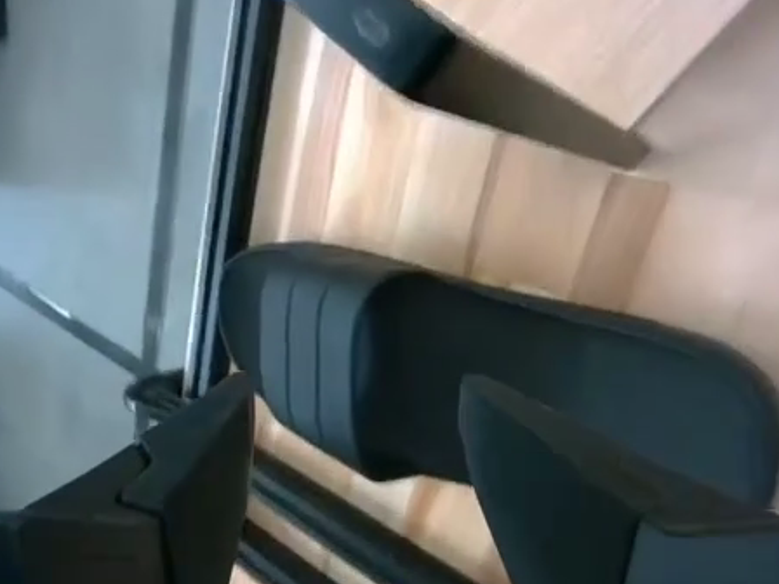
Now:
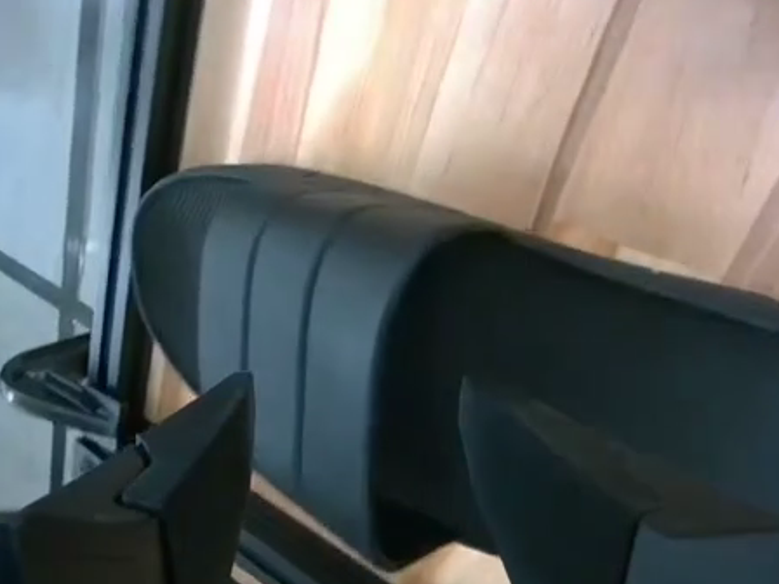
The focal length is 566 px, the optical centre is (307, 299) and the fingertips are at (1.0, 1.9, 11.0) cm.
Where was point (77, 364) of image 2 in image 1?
[179, 386]
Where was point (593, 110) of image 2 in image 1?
[489, 202]
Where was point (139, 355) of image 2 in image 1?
[220, 374]
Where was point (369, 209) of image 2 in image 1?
[355, 265]
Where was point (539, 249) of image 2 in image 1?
[454, 284]
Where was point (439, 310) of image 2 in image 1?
[400, 324]
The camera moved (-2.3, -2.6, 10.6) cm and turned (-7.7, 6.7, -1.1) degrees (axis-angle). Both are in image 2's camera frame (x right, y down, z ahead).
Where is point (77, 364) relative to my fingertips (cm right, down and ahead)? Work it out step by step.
Match in image 1: (179, 386)
Lens distortion: small
Without the rotation = (179, 386) rotated by (7.7, -6.7, 1.1) degrees = (108, 308)
Disparity in y = 308 − 364 = -56 px
Pixels from centre = 308 − 299 = 9 px
Depth = (focal length × move down − pixels from centre × move ahead) / disparity = (566 × (-2.6) − 9 × 10.6) / (-56) = (-1471.6 − 95.4) / (-56) = -1567 / (-56) = 28.0 cm
Right of the camera = (x − centre x) × depth / focal length = (77 − 307) × 28.0 / 566 = -11.4 cm
Down from the camera = (y − centre y) × depth / focal length = (364 − 299) × 28.0 / 566 = 3.2 cm
Offset = (right, down, depth) − fingertips = (-11.4, 3.2, 28.0) − (1.0, 1.9, 11.0) = (-12.4, 1.3, 17.0) cm
Between the fingers? no
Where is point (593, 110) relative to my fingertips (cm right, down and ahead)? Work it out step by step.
Match in image 1: (489, 202)
Lens distortion: small
Without the rotation = (489, 202) rotated by (7.7, -6.7, 1.1) degrees = (425, 129)
Disparity in x = 425 − 593 = -168 px
Pixels from centre = 425 − 307 = 118 px
Depth = (focal length × move right − pixels from centre × move ahead) / disparity = (566 × (-2.3) − 118 × 10.6) / (-168) = (-1301.8 − 1250.8) / (-168) = -2552.6 / (-168) = 15.2 cm
Right of the camera = (x − centre x) × depth / focal length = (593 − 307) × 15.2 / 566 = 7.7 cm
Down from the camera = (y − centre y) × depth / focal length = (110 − 299) × 15.2 / 566 = -5.1 cm
Offset = (right, down, depth) − fingertips = (7.7, -5.1, 15.2) − (1.0, 1.9, 11.0) = (6.7, -7.0, 4.2) cm
Between the fingers? no
